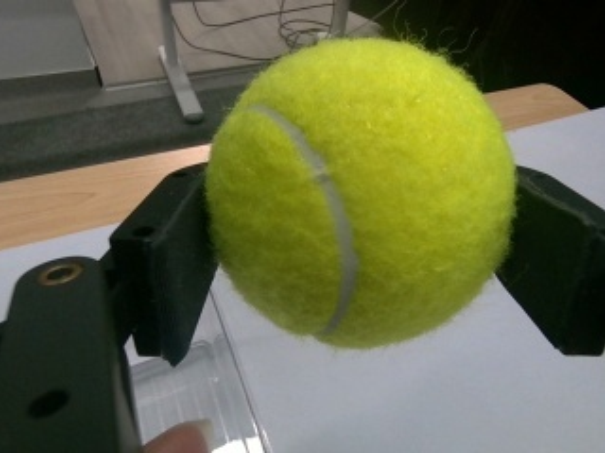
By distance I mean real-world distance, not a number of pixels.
distance the spot at pixel (150, 274) to the spot at pixel (259, 55):
199 centimetres.
less depth (the spot at pixel (193, 114) vs the spot at pixel (227, 61)):
The spot at pixel (193, 114).
the spot at pixel (184, 48) depth beyond the spot at pixel (150, 274):
177 centimetres.
the spot at pixel (259, 55) depth (from camera):
189 centimetres.
est. distance the spot at pixel (193, 114) to the spot at pixel (384, 19):
110 centimetres.
the spot at pixel (290, 265) or the spot at pixel (384, 19) farther away:
The spot at pixel (384, 19).
